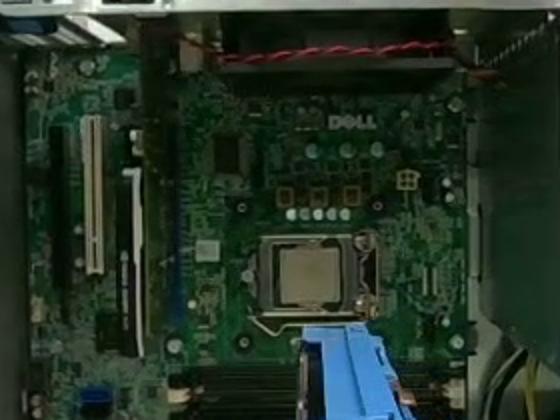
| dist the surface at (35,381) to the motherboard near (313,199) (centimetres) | 18.1 |
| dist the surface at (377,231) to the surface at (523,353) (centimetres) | 10.3 |
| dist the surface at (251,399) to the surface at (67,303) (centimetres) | 11.3 |
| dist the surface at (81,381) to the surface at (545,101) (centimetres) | 28.9 |
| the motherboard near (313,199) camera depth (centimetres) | 43.0 |
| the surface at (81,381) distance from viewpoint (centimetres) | 44.4 |
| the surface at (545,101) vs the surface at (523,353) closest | surface at (545,101) |
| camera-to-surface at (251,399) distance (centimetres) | 43.5 |
